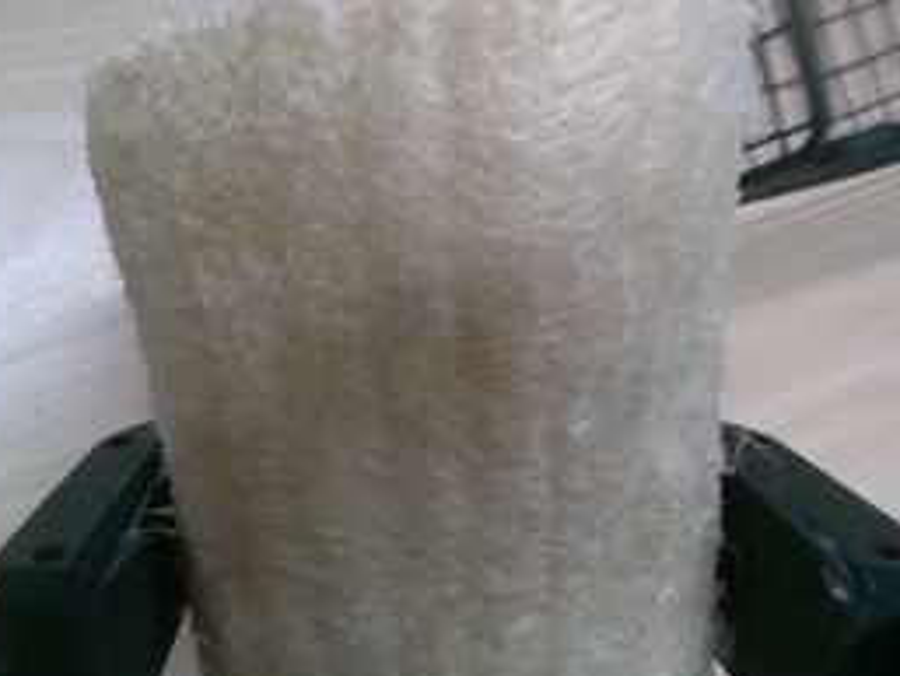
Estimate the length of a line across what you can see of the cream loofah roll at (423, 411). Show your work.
Real span ≈ 4.4 cm
Endpoints: (155, 411), (716, 411)
Span in pixels = 716 − 155 = 561 px
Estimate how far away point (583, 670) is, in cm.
5.8
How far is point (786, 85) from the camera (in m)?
0.202
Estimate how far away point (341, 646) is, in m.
0.057
